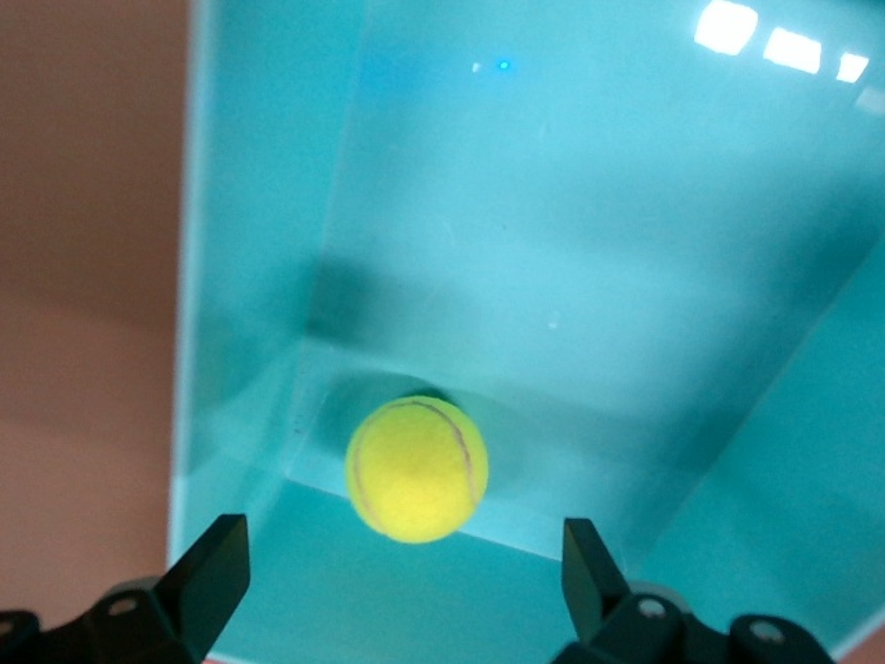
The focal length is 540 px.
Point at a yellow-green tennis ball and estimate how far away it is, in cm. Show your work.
Position in the image: (415, 466)
Edge pixels: (416, 396), (416, 544)
Apparent size = 544 - 396 = 148 px
Physical size ≈ 6.5 cm
Depth = focal length × physical size / apparent size = 540 × 6.5 / 148 = 23.7 cm
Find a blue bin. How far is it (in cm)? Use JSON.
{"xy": [581, 249], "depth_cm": 22.4}
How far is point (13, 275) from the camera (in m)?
0.261
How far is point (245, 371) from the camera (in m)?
0.202
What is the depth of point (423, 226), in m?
0.225
